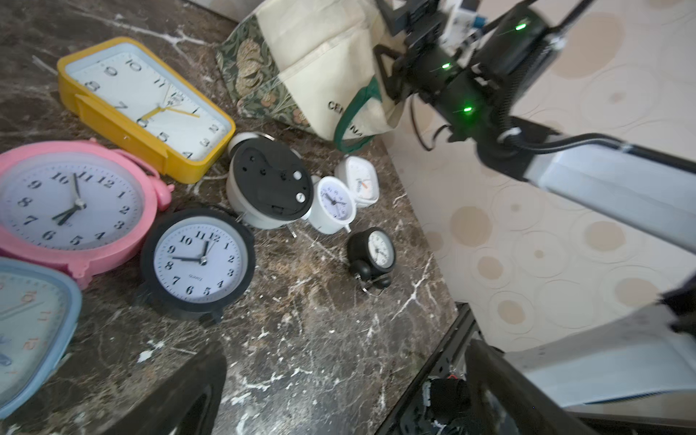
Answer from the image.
depth reading for the pink clock at 72,205: 20.7 cm.
3D distance between the yellow rectangular clock at 146,110 and the black round clock at 197,259: 17.2 cm.
front-most of the surface at 551,271, the yellow rectangular clock at 146,110: The yellow rectangular clock at 146,110.
measured distance the surface at 486,112 to the pink clock at 72,205: 42.3 cm.
the surface at 486,112 camera depth: 28.8 cm.
distant one of the surface at 448,227, the black round clock at 197,259: The surface at 448,227.
